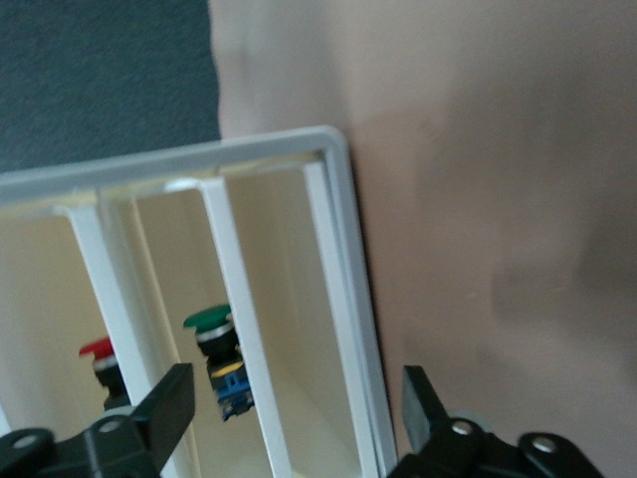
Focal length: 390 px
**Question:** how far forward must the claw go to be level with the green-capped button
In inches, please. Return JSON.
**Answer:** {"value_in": 4.4}

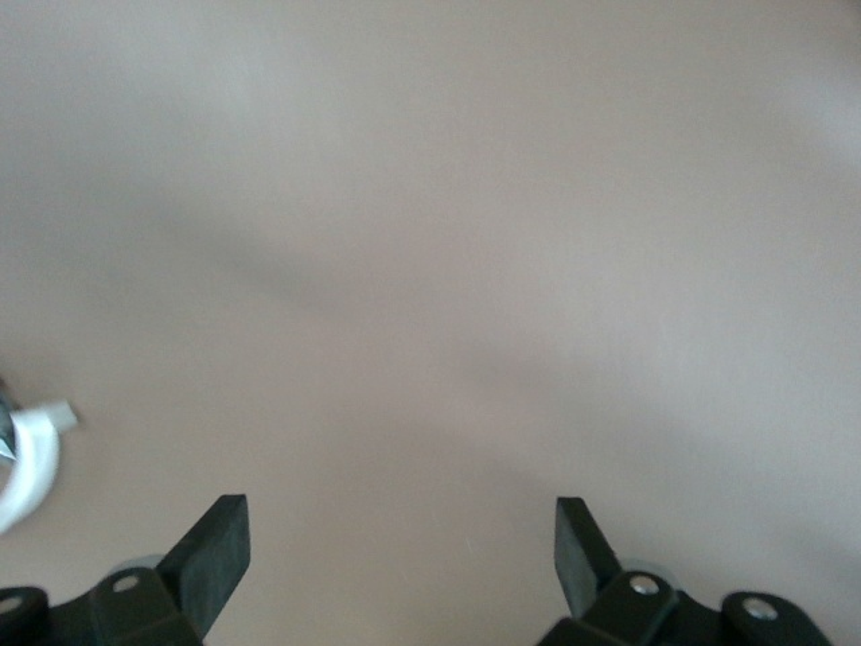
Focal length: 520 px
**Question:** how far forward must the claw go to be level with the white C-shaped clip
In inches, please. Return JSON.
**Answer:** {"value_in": 8.3}

